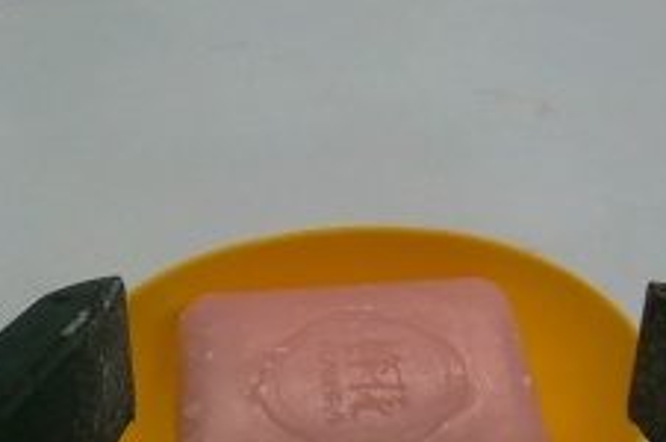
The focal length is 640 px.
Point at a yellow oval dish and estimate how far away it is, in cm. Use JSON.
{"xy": [576, 328], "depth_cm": 15.2}
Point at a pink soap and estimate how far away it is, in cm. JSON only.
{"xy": [363, 428], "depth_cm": 12.8}
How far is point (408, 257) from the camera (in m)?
0.156
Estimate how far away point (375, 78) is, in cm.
26.0
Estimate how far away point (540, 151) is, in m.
0.244
